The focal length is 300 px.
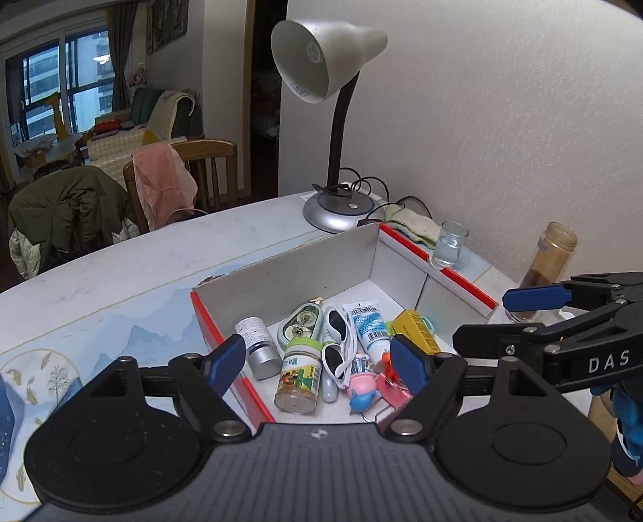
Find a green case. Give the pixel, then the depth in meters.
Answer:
(302, 323), 0.392 meters

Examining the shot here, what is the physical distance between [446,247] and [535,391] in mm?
492

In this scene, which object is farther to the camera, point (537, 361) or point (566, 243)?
point (566, 243)

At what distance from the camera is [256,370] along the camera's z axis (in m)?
0.325

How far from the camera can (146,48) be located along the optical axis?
111.79 inches

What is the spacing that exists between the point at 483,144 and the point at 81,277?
0.878 m

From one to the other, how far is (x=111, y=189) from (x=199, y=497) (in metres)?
1.240

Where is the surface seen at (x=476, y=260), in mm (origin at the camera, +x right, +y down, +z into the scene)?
(336, -15, 581)

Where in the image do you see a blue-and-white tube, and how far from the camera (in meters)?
[368, 327], 0.387 meters

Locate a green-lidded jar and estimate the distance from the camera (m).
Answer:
(299, 375), 0.302 m

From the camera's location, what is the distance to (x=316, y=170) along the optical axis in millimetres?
1050

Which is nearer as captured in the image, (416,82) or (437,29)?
(437,29)

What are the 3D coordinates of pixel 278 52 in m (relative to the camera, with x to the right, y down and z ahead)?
(-0.064, -0.344, 0.389)

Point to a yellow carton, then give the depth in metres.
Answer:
(416, 329), 0.366 metres

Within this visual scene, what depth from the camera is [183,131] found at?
177.6 cm

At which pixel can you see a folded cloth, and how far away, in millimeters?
(414, 224), 644 millimeters

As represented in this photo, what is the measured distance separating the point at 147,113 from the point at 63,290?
109.06 inches

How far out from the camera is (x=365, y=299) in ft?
1.525

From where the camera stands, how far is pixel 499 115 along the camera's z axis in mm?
497

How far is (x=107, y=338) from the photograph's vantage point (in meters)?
0.356

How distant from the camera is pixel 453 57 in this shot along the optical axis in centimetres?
51.0

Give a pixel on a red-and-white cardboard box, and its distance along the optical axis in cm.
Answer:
[281, 276], 37.5 cm

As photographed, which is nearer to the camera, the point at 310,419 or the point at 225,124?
the point at 310,419
